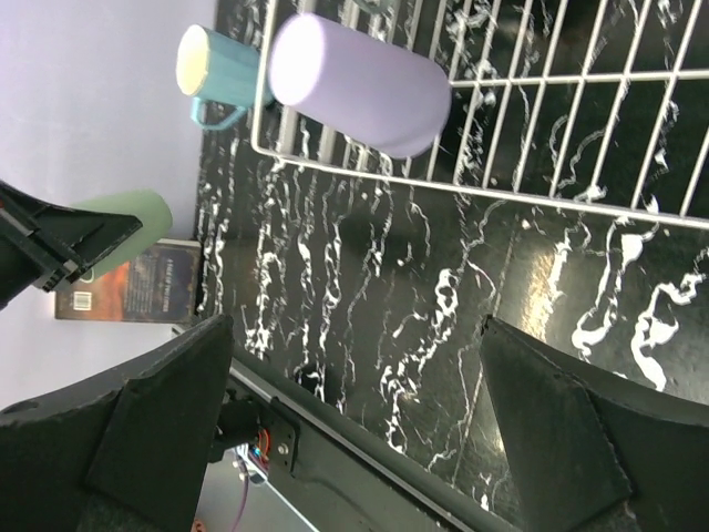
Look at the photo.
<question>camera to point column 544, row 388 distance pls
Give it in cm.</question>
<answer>~9.7 cm</answer>
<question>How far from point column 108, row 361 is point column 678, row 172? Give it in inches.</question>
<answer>~33.9 in</answer>
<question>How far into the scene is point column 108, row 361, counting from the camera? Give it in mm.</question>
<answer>~778 mm</answer>
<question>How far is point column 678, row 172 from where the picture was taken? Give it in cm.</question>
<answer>~28.8 cm</answer>
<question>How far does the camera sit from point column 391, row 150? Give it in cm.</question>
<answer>~37.2 cm</answer>
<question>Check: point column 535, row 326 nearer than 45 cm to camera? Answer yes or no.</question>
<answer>yes</answer>
